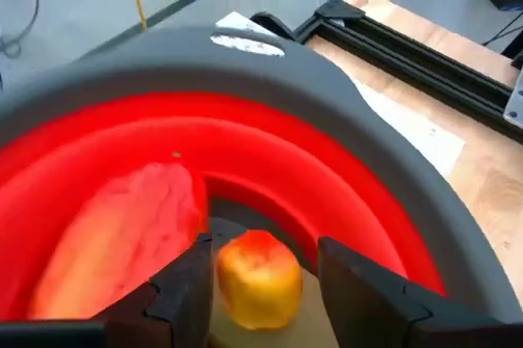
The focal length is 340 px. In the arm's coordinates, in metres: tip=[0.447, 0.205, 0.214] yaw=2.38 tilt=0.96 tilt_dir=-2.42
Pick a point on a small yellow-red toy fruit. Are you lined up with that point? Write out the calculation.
Small yellow-red toy fruit: pixel (258, 279)
Spot straight below the gripper: (257, 262)
Error right in the picture ≈ 0.001 m
Error up in the picture ≈ -0.006 m
Picture right, in the arm's axes = (cos(yaw), sin(yaw)) = (cos(2.38), sin(2.38)) = (-0.724, 0.690)
Picture up, in the arm's axes = (-sin(yaw), cos(yaw)) = (-0.690, -0.724)
Move = error right × picture right + error up × picture up = 0.001 × (-0.724, 0.690) + (-0.006) × (-0.690, -0.724) = (0.003, 0.005) m
Target = tip + move = (0.447, 0.205) + (0.003, 0.005) = (0.450, 0.210) m
Distance to move = √(0.003² + 0.005²) = 0.006 m
Lined up (within 0.02 m)? 0.006 < 0.02, so yes
